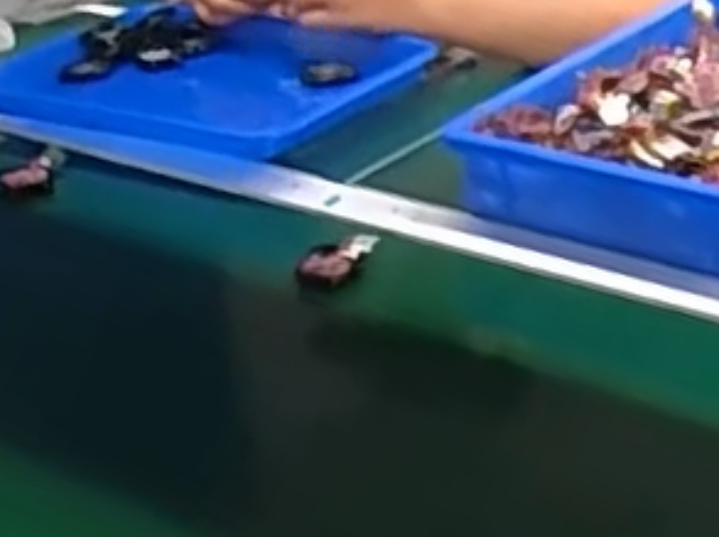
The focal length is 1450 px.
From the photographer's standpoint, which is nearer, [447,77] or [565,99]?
[565,99]

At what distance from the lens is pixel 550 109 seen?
0.96 m

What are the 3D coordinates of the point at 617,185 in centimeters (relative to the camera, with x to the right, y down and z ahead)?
(15.3, -5.0, 85.7)

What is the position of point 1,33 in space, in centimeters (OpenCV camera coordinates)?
(-33.0, -21.7, 133.1)

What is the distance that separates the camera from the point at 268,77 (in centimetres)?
124.9

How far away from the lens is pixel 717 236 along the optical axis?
0.82 meters

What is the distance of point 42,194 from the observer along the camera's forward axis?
3.484 ft

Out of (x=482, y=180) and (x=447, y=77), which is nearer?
(x=482, y=180)

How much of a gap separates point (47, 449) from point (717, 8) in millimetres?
1315

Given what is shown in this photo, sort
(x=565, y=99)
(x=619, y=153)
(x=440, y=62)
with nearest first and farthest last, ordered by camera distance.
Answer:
(x=619, y=153)
(x=565, y=99)
(x=440, y=62)

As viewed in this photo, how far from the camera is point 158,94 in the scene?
1206 mm

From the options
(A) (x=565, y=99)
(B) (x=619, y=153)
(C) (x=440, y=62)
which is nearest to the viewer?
(B) (x=619, y=153)

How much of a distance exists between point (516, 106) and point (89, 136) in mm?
411

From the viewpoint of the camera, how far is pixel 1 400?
1.93 m

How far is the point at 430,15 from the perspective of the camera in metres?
1.13

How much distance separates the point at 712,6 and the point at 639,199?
0.743 ft

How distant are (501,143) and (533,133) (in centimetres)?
4.8

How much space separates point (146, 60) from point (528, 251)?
40.9 cm

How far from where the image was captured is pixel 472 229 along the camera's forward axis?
945 mm

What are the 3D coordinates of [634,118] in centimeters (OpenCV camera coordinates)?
(17.6, -9.6, 92.1)

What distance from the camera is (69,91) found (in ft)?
3.93

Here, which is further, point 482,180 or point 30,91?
point 30,91

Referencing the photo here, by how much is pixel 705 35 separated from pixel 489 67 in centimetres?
26.1
